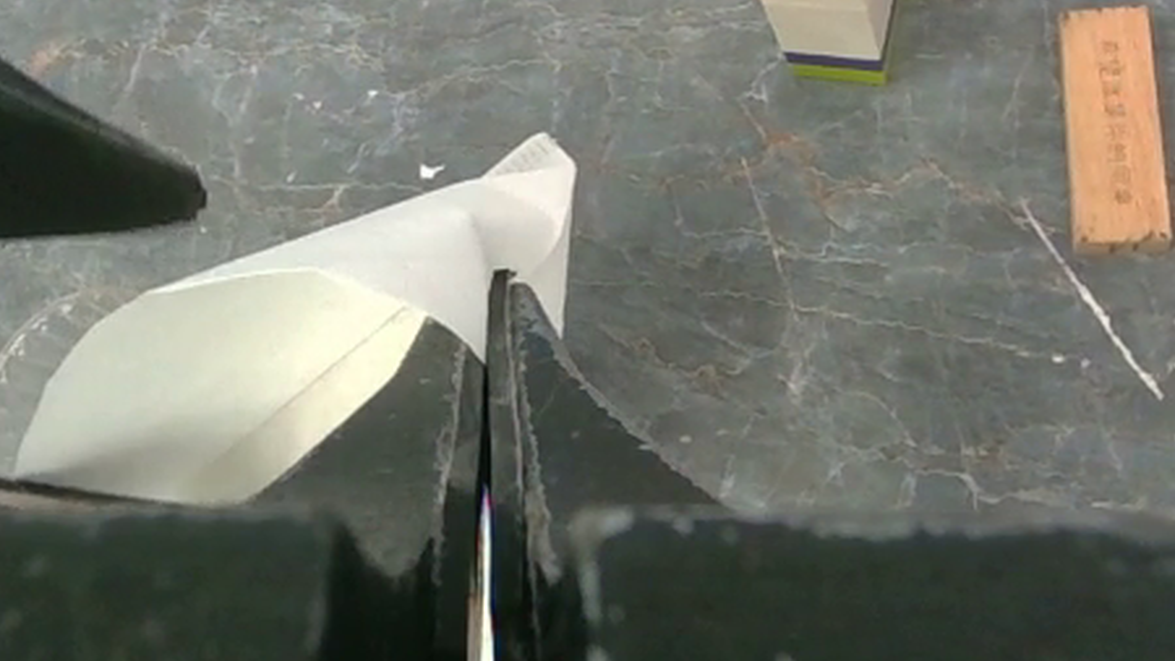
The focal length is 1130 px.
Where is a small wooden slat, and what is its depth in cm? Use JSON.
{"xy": [1113, 124], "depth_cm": 33.2}
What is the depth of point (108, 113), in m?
0.519
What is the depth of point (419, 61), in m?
0.459
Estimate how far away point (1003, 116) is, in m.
0.360
